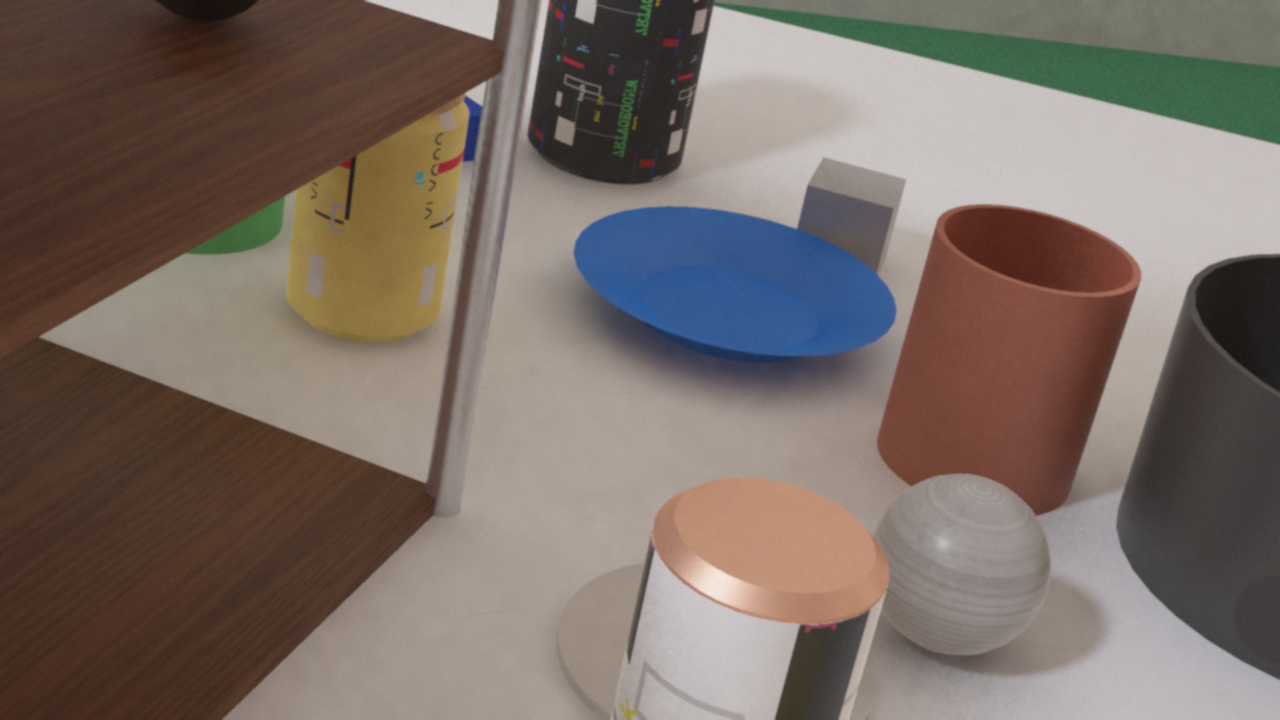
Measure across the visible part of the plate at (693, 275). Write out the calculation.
True size ≈ 13.9 cm
Edges: (574, 246), (891, 325)
Apparent size = √((891 - 574)² + (325 - 246)²) = 327 px
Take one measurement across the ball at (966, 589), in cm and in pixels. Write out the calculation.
True size ≈ 5.7 cm
Edges: (954, 474), (973, 654)
Apparent size = √((973 - 954)² + (654 - 474)²) = 181 px
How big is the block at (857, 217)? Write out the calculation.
True size ≈ 4.2 cm
Edges: (803, 203), (893, 227)
Apparent size = √((893 - 803)² + (227 - 203)²) = 93 px
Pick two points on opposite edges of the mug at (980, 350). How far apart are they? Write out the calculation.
True size ≈ 7.5 cm
Edges: (907, 330), (1105, 384)
Apparent size = √((1105 - 907)² + (384 - 330)²) = 205 px
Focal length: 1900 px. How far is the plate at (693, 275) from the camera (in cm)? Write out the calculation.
Depth = focal length × true size / apparent size = 1900 × 13.9 / 327 = 80.8 cm
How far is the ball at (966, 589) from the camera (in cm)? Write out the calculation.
Depth = focal length × true size / apparent size = 1900 × 5.7 / 181 = 59.8 cm
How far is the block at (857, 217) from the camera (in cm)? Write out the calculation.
Depth = focal length × true size / apparent size = 1900 × 4.2 / 93 = 85.8 cm
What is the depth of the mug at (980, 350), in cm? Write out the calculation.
Depth = focal length × true size / apparent size = 1900 × 7.5 / 205 = 69.5 cm
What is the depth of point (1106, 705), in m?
0.614
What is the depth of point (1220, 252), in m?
0.994
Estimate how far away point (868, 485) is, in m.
0.712
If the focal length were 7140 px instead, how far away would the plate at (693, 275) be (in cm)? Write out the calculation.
Depth = focal length × true size / apparent size = 7140 × 13.9 / 327 = 303.5 cm
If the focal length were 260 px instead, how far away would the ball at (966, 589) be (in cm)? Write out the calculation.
Depth = focal length × true size / apparent size = 260 × 5.7 / 181 = 8.2 cm
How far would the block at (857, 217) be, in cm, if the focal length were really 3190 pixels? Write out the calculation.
Depth = focal length × true size / apparent size = 3190 × 4.2 / 93 = 144.1 cm
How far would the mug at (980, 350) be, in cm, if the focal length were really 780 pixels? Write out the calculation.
Depth = focal length × true size / apparent size = 780 × 7.5 / 205 = 28.5 cm
